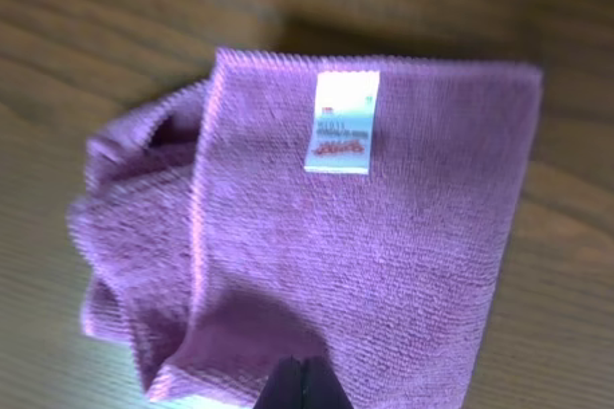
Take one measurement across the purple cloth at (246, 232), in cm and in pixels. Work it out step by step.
Real size: about 16.4 cm
Edges: (69, 224), (505, 244)
Apparent size = sqrt((505 - 69)^2 + (244 - 224)^2) = 436 px
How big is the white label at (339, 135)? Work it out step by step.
Real size: about 3.5 cm
Edges: (336, 172), (347, 71)
Apparent size = sqrt((347 - 336)^2 + (172 - 71)^2) = 102 px
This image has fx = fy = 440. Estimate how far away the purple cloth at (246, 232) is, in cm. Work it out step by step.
Depth = focal length * real size / apparent size = 440 * 16.4 / 436 = 16.6 cm
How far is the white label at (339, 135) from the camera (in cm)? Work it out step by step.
Depth = focal length * real size / apparent size = 440 * 3.5 / 102 = 15.1 cm
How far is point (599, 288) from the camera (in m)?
0.177
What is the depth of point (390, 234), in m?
0.158
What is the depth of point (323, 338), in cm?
16.7
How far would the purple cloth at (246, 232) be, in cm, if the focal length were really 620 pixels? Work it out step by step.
Depth = focal length * real size / apparent size = 620 * 16.4 / 436 = 23.3 cm
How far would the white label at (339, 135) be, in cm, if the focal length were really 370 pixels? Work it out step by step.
Depth = focal length * real size / apparent size = 370 * 3.5 / 102 = 12.7 cm
